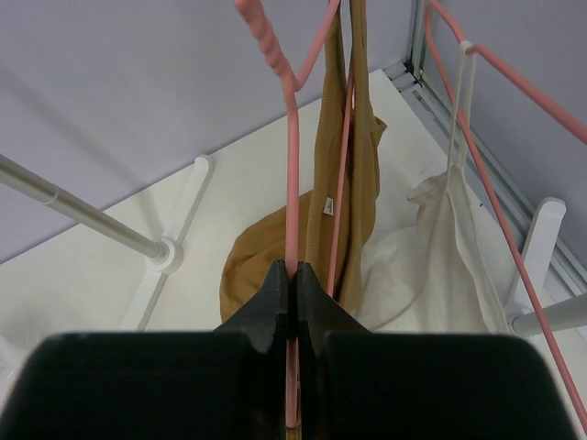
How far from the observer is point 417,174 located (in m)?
0.568

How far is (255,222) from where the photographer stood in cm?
59.4

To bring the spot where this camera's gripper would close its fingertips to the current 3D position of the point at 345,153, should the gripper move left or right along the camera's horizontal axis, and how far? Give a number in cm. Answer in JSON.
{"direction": "right", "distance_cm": 2.7}

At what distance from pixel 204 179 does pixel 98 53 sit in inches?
9.81

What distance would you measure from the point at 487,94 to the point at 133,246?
568 mm

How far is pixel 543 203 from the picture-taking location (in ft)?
1.607

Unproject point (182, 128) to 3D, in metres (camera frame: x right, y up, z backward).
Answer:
(-0.186, 0.154, -0.578)

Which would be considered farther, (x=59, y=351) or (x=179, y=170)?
(x=179, y=170)

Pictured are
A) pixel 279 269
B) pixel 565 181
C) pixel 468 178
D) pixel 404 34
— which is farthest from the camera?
pixel 404 34

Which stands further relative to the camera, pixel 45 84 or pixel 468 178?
pixel 468 178

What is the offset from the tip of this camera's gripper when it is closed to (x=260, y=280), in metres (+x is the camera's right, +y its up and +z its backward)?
(-0.054, -0.068, -0.404)

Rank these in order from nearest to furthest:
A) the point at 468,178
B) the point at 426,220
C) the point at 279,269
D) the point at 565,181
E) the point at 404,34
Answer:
the point at 279,269, the point at 426,220, the point at 565,181, the point at 468,178, the point at 404,34

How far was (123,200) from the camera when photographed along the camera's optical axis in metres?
0.664

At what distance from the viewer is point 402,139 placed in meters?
0.593

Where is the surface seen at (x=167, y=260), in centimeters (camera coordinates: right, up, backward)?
(-20.7, -5.9, -57.2)

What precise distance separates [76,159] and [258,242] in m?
0.303

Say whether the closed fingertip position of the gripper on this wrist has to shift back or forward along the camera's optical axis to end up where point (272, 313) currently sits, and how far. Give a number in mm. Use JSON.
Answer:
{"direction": "back", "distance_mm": 58}

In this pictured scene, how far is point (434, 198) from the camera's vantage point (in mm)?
321

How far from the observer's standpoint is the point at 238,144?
25.77 inches

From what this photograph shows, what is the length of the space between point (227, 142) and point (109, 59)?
0.250 meters

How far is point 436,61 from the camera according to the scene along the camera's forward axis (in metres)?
0.597

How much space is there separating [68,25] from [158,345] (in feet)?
1.568

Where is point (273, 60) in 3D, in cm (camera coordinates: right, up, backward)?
(-0.7, 5.1, -11.2)

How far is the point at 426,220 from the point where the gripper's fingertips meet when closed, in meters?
0.246

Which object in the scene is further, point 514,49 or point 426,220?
point 514,49

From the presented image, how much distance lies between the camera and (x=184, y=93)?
522mm

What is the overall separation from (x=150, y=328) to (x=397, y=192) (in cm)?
44.4
